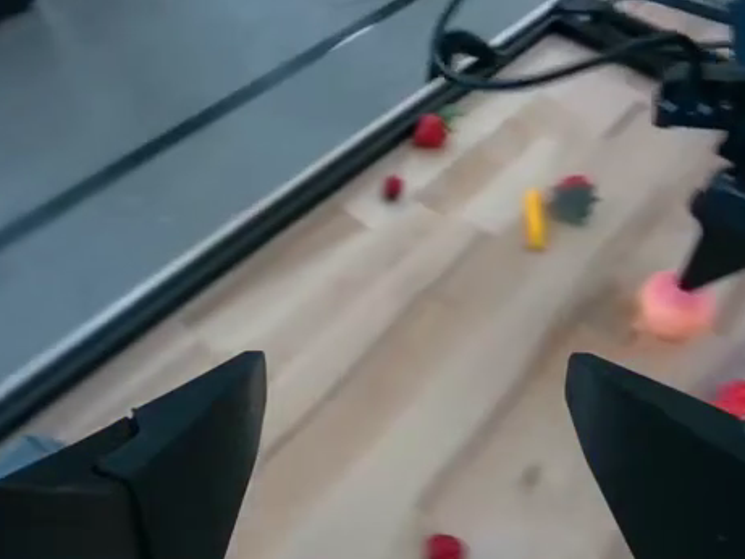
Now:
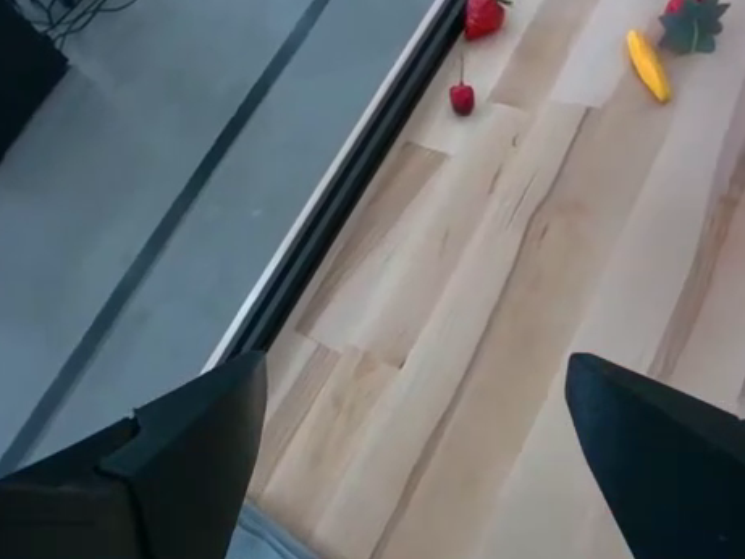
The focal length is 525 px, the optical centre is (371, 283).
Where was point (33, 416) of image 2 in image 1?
out of view
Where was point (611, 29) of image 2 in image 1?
[519, 183]
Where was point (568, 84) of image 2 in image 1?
[475, 209]
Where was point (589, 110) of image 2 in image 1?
[485, 234]
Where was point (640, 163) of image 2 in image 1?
[506, 287]
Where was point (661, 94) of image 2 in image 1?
[537, 244]
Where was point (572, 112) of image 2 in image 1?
[473, 231]
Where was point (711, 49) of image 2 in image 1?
[579, 226]
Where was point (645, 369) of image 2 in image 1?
[459, 442]
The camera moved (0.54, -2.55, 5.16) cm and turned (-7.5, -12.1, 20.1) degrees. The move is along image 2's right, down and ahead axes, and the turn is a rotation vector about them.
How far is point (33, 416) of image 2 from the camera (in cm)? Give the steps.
Same point in image 1: out of view, so can't triangulate
Depth ≈ 155.8 cm
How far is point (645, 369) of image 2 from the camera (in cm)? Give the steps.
Same point in image 1: (459, 442)
Lens distortion: small
Without the rotation = (459, 442) rotated by (7.5, 12.1, -20.1) degrees = (614, 318)
Shift in y = 318 − 369 = -51 px
Pixels from centre = 318 − 283 = 35 px
Depth = (focal length × move down − pixels from centre × move ahead) ÷ shift = (525 × (-2.55) − 35 × 5.16) ÷ (-51) = (-1338.75 − 180.6) ÷ (-51) = -1519.35 ÷ (-51) = 29.8 cm
